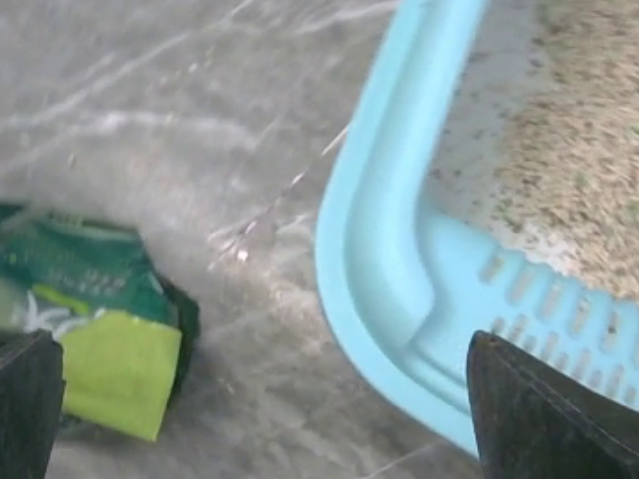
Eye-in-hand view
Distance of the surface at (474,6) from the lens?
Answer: 296 millimeters from the camera.
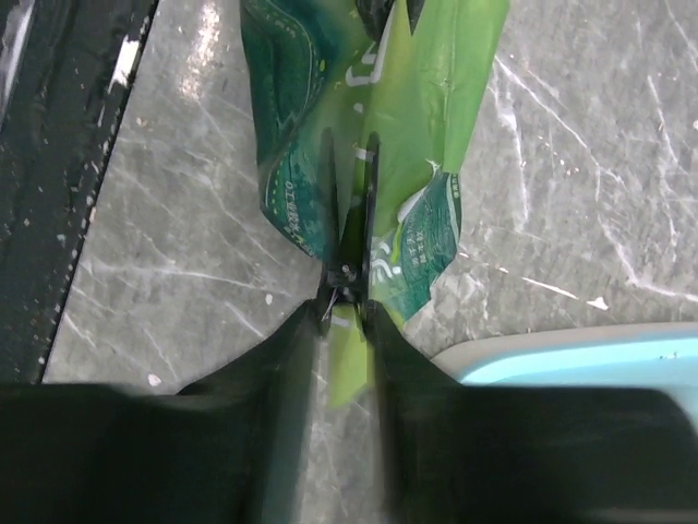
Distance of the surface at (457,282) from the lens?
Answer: 357 millimeters from the camera.
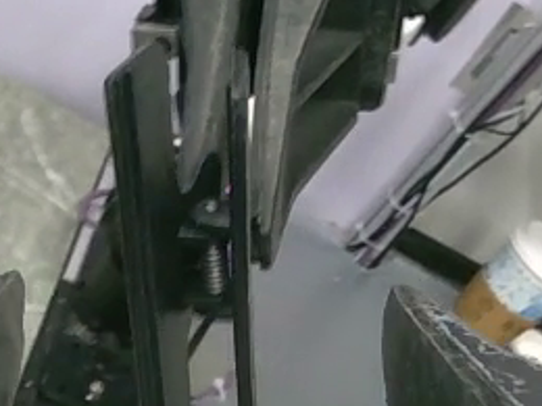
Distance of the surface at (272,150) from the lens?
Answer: 178 millimeters from the camera.
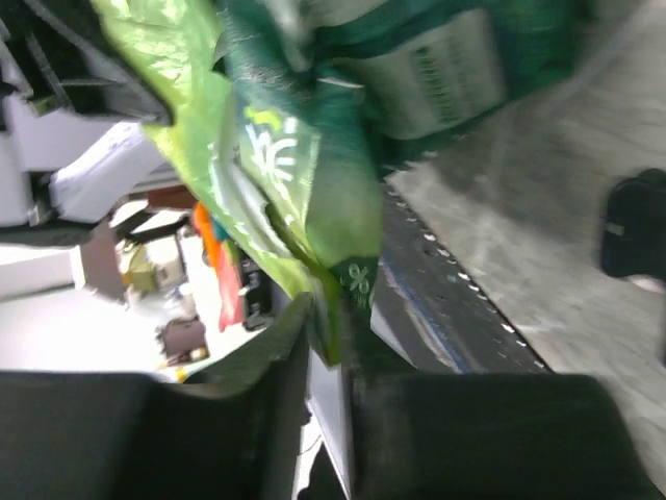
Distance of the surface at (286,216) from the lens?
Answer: 152 millimeters from the camera.
